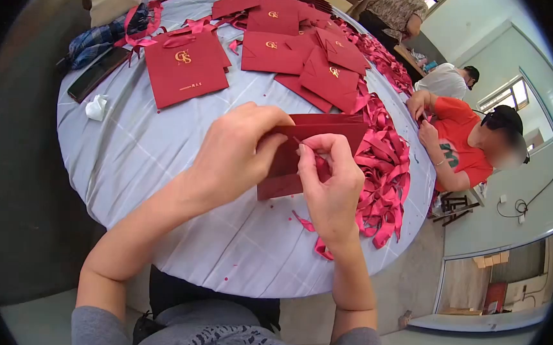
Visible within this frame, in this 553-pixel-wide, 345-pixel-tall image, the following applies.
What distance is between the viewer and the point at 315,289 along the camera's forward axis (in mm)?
282

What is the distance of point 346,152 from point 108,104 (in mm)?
392

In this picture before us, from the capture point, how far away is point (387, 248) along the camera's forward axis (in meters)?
0.36

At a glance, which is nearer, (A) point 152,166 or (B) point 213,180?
(B) point 213,180

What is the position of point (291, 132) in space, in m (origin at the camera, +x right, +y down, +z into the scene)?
(0.016, -0.044, 0.217)

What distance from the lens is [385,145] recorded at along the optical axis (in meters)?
0.39

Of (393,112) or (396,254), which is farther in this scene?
(393,112)

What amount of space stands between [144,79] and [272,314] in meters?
0.63

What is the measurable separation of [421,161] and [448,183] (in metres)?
0.23

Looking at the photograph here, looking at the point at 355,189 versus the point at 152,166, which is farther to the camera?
the point at 152,166

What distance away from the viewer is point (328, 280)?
0.966ft

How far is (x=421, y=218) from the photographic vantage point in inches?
17.69

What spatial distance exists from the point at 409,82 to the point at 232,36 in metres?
0.78

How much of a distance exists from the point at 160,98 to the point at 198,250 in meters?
0.26

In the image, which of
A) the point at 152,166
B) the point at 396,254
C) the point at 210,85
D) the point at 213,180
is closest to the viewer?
the point at 213,180

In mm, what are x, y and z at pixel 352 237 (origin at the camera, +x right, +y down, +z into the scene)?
(87, 74, 206)

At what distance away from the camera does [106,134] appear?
241 millimetres

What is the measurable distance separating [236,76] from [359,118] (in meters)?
0.27

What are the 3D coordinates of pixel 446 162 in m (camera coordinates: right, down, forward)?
(0.647, -0.048, 0.549)

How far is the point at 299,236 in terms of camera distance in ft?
1.00

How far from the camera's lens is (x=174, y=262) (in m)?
0.23

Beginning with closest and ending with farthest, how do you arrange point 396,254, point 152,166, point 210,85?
point 152,166 → point 210,85 → point 396,254

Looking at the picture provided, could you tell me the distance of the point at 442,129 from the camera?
0.61 meters
